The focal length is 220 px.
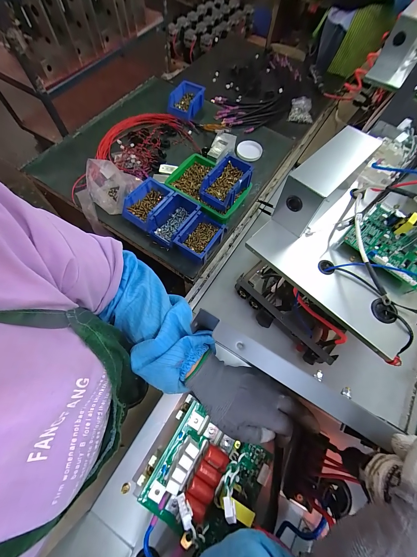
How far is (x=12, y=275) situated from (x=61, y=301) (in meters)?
0.043

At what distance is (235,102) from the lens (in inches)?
41.22

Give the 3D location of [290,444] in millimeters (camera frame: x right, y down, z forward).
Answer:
(112, 225, 302)

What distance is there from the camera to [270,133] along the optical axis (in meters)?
0.975

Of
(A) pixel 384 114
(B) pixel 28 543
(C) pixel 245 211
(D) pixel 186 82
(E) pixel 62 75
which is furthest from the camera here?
(E) pixel 62 75

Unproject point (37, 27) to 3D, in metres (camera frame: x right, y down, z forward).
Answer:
(-0.945, -1.381, 1.224)

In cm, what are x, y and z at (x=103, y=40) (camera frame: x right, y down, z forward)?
(-70.7, -159.7, 149.6)

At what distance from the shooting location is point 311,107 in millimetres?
1053

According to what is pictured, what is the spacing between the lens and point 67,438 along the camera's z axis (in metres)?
0.194

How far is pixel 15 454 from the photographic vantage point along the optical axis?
0.158 metres

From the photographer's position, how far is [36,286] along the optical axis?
0.178 metres

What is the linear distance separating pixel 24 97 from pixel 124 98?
107.0 cm

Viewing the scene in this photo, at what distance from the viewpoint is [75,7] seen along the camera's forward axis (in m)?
1.262

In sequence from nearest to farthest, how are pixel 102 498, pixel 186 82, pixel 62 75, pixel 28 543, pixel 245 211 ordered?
1. pixel 28 543
2. pixel 102 498
3. pixel 245 211
4. pixel 186 82
5. pixel 62 75

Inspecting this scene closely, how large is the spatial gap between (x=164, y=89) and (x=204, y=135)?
1.273 feet

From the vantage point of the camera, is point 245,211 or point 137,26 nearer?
point 245,211

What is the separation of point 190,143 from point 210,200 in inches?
15.02

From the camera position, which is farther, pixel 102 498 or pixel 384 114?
pixel 384 114

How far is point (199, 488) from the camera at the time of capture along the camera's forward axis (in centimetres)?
24.0

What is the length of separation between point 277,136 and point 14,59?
1.768 m

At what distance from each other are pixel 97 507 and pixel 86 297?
26.5cm

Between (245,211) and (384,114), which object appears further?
(245,211)

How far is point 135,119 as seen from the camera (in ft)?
3.103
